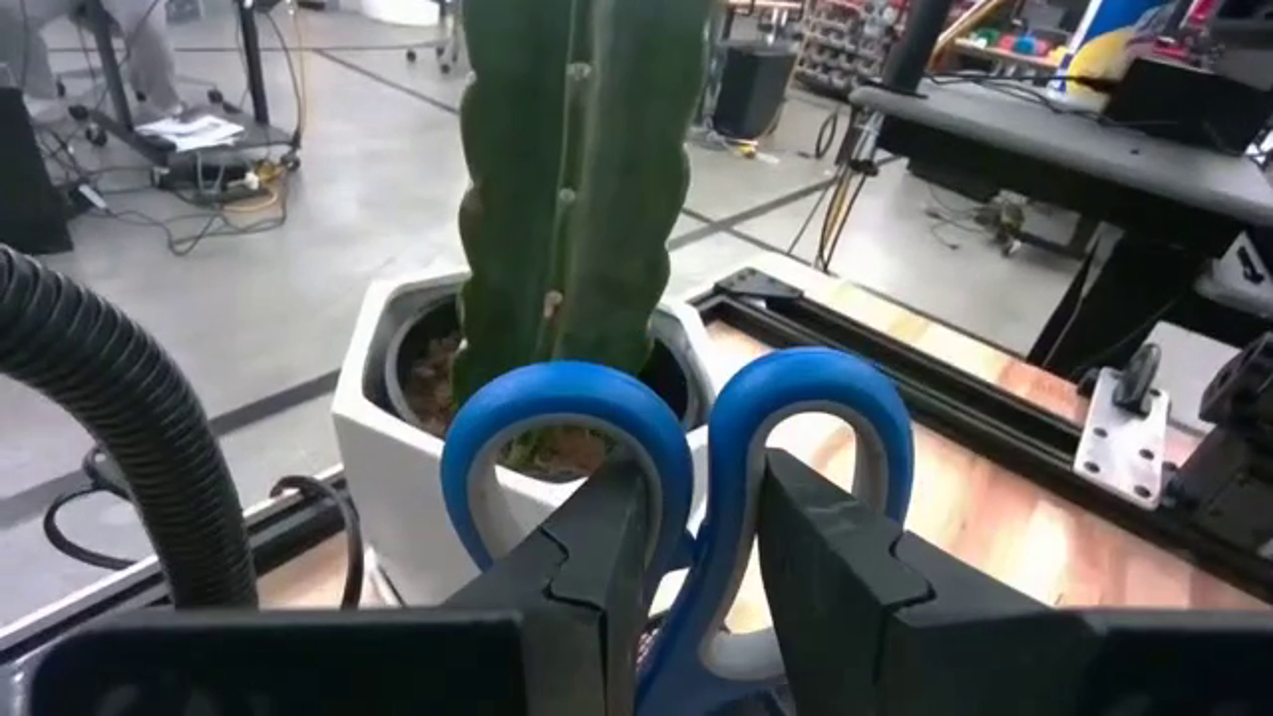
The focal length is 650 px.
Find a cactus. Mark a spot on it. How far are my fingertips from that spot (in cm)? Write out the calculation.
Where the fingertips would meet: at (701, 476), depth ≈ 11.0 cm
Cactus: at (589, 66), depth ≈ 16.1 cm
Forward = object depth − fingertip depth = 16.1 − 11.0 = 5.1 cm
Right of the fingertips ≈ -2.3 cm
Down from the fingertips ≈ -9.4 cm
Distance = √(forward² + right² + down²) = √(5.1² + (-2.3)² + (-9.4)²) = 10.9 cm
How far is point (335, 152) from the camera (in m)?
2.741
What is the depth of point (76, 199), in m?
1.956
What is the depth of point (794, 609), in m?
0.083
